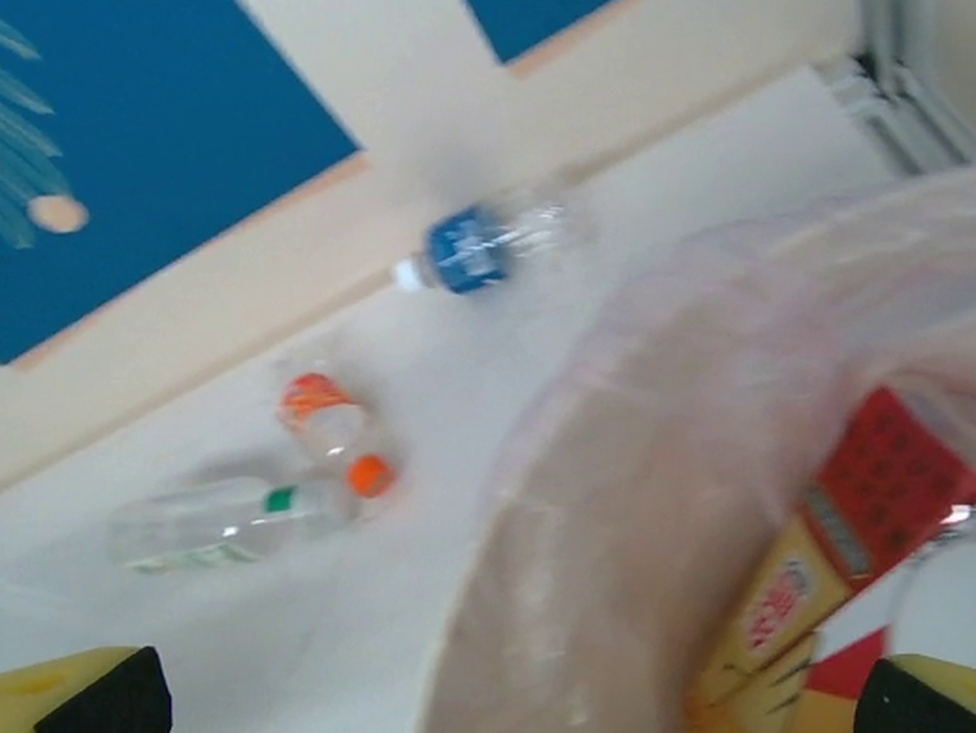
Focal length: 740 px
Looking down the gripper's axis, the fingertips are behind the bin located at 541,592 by three inches.
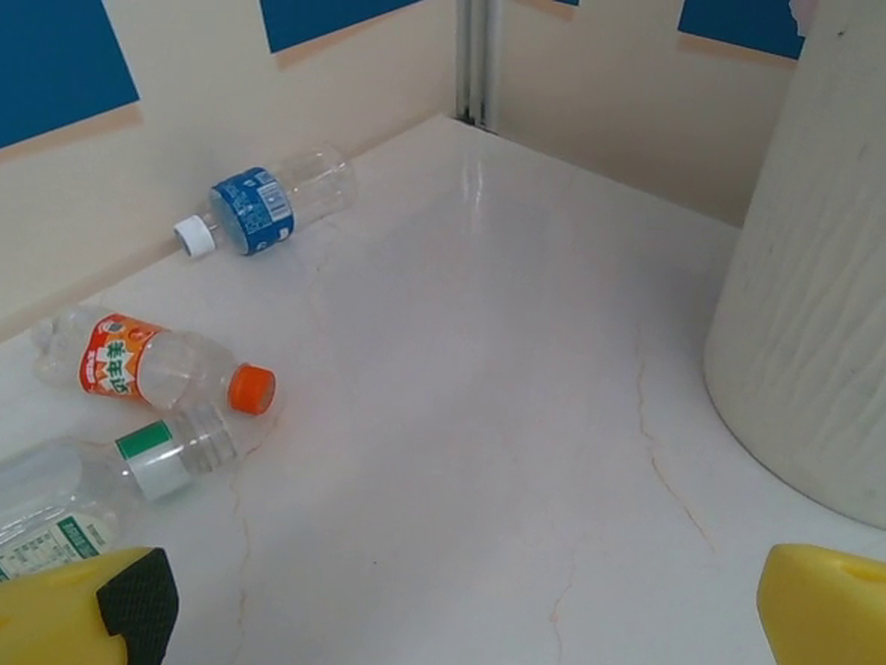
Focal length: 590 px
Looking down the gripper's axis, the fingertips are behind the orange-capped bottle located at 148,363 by ten inches.
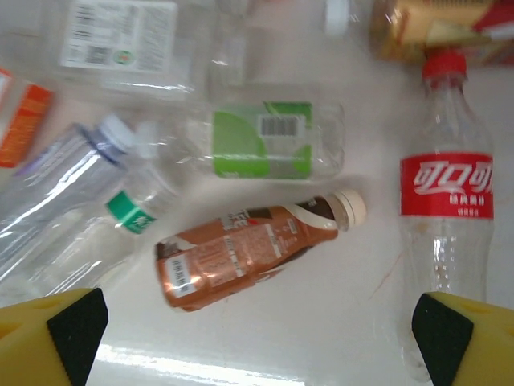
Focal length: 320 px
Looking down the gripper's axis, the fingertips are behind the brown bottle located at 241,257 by four inches.
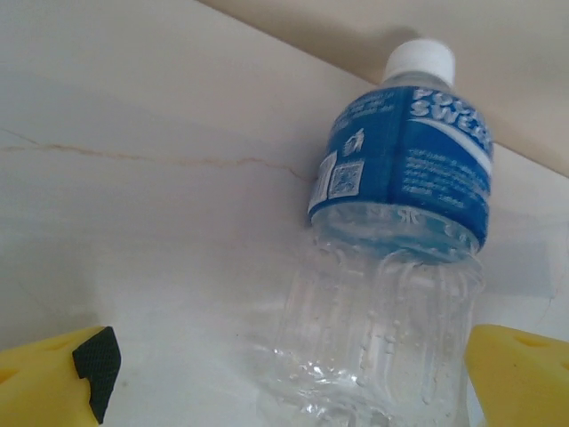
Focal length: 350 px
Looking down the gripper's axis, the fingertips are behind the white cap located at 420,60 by four inches.
